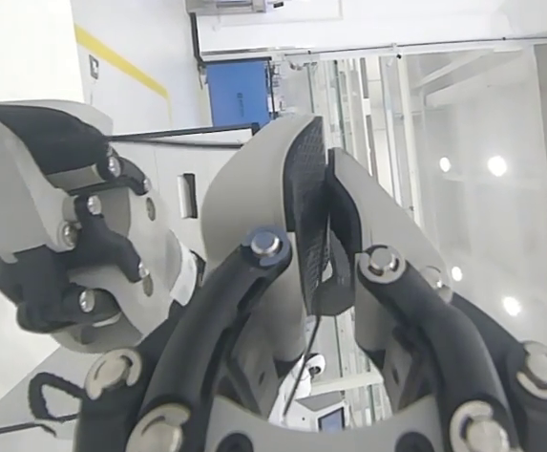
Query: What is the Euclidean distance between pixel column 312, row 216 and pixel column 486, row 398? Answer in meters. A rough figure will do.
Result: 0.06 meters
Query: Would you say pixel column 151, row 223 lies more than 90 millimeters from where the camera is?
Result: Yes
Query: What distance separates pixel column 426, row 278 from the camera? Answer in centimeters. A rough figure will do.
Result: 9 centimeters
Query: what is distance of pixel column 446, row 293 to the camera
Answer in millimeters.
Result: 86 millimeters
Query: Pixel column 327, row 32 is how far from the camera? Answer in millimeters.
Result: 3656 millimeters
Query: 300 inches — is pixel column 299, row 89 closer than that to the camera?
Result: Yes
